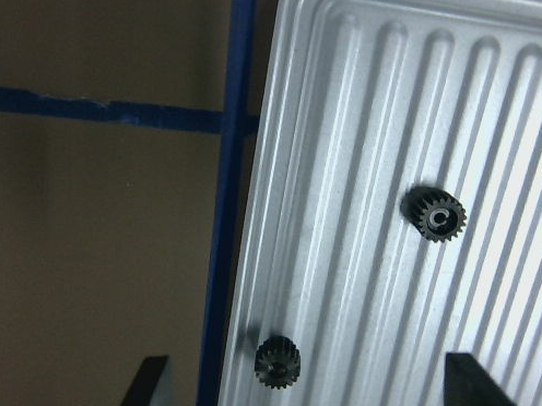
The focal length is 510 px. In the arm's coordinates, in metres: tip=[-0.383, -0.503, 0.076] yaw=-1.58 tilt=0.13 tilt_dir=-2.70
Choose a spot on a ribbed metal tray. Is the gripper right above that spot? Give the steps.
Ribbed metal tray: pixel (354, 59)
Going straight down, the gripper lands at: (283, 273)
Error right in the image ≈ 0.031 m
Error up in the image ≈ 0.096 m
Image right, in the arm's axes = (cos(yaw), sin(yaw)) = (cos(-1.58), sin(-1.58)) = (-0.009, -1.000)
Image up, in the arm's axes = (-sin(yaw), cos(yaw)) = (1.000, -0.009)
Move = error right × image right + error up × image up = 0.031 × (-0.009, -1.000) + 0.096 × (1.000, -0.009) = (0.096, -0.032) m
New position = tip + move = (-0.383, -0.503) + (0.096, -0.032) = (-0.287, -0.535) m
Length of the move = √(0.096² + (-0.032)²) = 0.101 m
Lined up (within 0.02 m)? 0.101 ≥ 0.02, so no
